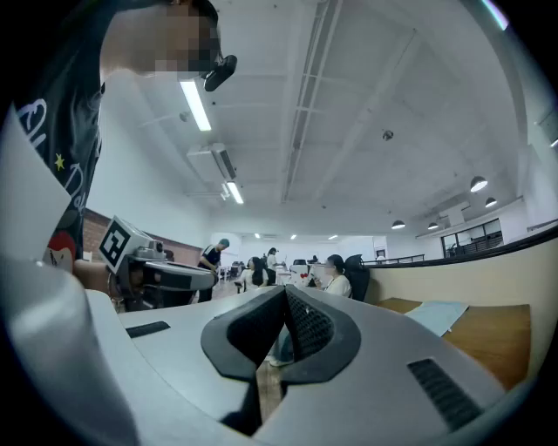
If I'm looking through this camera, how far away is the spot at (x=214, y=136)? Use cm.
212.0 centimeters.

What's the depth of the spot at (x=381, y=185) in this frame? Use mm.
3722 millimeters.

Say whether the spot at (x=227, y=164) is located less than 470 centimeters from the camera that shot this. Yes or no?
Yes.

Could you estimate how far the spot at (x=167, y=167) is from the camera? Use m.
2.505 meters.

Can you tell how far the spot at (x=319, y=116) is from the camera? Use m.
2.011 meters.

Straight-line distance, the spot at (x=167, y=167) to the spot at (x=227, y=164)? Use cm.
180.2 centimeters.

